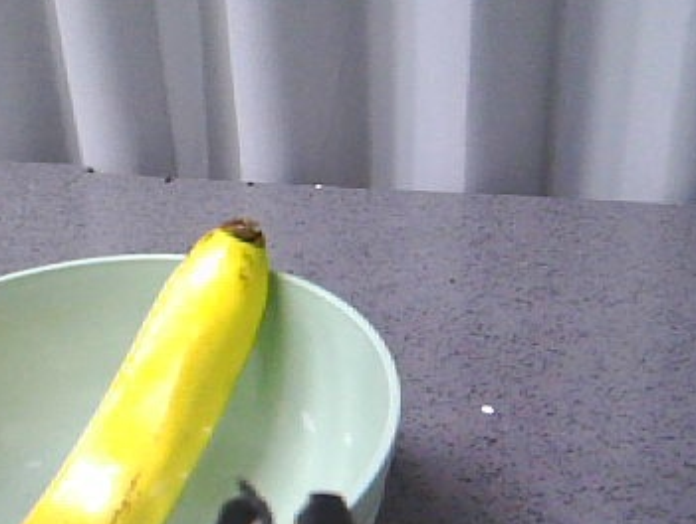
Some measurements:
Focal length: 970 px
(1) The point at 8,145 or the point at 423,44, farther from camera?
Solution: point at 8,145
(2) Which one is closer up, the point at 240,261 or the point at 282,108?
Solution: point at 240,261
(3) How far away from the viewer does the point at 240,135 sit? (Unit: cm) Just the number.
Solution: 70.4
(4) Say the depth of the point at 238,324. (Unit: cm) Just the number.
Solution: 34.2
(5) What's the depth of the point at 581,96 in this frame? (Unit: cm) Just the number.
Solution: 65.6
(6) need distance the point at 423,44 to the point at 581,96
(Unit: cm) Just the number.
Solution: 10.9
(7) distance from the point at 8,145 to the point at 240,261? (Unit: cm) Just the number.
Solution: 48.2
